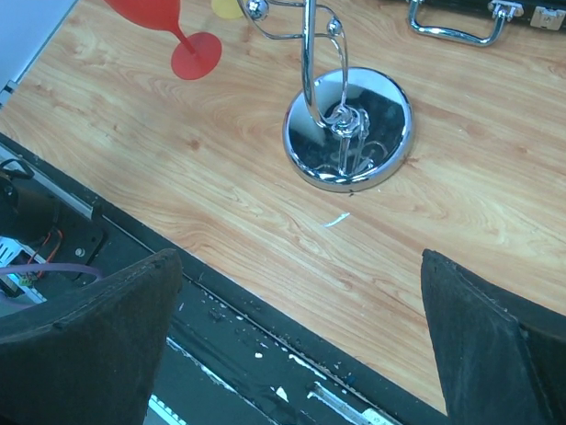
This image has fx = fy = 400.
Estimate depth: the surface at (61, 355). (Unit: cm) ~8.5 cm
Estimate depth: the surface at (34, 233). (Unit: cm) ~49.3 cm
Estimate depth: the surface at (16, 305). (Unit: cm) ~50.8 cm
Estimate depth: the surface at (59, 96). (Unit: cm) ~60.4 cm
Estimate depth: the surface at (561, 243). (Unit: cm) ~34.2 cm
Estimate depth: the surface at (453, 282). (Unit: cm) ~11.0 cm
